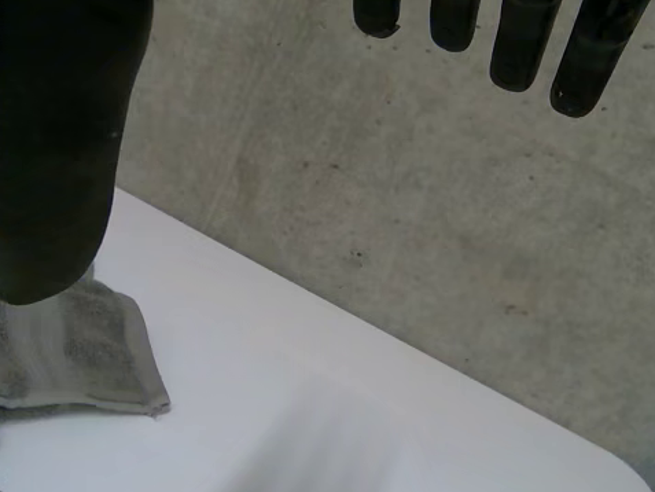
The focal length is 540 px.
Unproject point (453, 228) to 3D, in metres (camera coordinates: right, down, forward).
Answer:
(0.156, -0.022, 0.662)

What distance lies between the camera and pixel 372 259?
700 mm

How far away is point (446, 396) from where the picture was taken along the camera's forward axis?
649 mm

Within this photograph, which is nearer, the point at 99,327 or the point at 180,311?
the point at 99,327

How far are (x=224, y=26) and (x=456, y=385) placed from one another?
0.539 m

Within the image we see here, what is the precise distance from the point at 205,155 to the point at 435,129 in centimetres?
30.9

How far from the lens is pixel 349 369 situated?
2.057ft

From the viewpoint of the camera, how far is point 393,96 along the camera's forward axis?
2.119 feet

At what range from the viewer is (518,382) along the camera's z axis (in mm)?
684

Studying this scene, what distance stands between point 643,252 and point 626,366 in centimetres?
14.3

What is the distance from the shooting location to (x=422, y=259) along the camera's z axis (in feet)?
2.237

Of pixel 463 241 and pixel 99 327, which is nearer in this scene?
pixel 99 327

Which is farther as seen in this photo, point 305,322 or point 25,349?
point 305,322

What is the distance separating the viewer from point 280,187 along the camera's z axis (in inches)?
28.11

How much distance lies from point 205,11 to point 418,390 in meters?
0.541

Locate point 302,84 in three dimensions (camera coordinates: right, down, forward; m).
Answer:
(-0.031, -0.203, 0.674)

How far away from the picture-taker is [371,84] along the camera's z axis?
2.133ft

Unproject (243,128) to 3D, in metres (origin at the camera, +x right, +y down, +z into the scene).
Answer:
(-0.109, -0.154, 0.710)

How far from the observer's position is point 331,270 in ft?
2.361

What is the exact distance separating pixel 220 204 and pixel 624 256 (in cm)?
51.3

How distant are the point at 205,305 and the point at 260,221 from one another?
0.154 m
